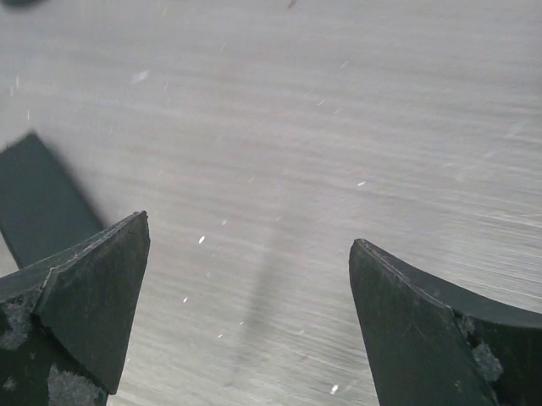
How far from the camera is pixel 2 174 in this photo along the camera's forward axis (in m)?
0.399

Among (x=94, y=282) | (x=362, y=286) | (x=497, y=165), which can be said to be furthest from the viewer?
(x=497, y=165)

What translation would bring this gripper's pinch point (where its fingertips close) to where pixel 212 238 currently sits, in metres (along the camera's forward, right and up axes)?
(0.226, -0.049, -0.020)

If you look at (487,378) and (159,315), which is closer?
(487,378)

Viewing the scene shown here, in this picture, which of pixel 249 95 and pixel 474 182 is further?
pixel 249 95

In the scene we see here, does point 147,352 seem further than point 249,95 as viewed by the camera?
No

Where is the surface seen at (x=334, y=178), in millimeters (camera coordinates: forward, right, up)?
(383, 65, 25)

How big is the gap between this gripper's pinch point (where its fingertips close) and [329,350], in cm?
22.0

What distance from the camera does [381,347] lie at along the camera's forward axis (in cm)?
11.3

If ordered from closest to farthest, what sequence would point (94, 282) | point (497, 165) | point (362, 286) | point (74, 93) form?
1. point (94, 282)
2. point (362, 286)
3. point (497, 165)
4. point (74, 93)

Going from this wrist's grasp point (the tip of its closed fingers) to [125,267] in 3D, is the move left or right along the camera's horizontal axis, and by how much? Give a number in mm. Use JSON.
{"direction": "left", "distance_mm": 40}

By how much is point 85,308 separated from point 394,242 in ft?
1.009

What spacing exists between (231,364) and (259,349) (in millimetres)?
29

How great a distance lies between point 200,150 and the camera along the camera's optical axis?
1.358 ft

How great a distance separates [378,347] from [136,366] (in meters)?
0.298

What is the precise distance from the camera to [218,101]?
17.11 inches

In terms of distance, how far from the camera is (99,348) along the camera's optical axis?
0.340 ft

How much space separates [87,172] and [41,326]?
39.1 centimetres

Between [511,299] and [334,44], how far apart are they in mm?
327

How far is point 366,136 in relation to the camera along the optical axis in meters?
0.396

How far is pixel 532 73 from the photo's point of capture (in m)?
0.400

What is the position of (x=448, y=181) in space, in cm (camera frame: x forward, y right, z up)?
(36.8, 17.4, 2.1)

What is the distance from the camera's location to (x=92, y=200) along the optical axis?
0.407 m

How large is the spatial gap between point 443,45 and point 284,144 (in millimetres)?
216

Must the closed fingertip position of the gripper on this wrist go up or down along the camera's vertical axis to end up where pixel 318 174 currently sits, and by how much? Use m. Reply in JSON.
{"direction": "up", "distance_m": 0.047}

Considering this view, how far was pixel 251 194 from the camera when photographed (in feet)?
1.272

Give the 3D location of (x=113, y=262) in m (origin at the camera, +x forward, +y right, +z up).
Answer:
(0.115, -0.051, -0.019)
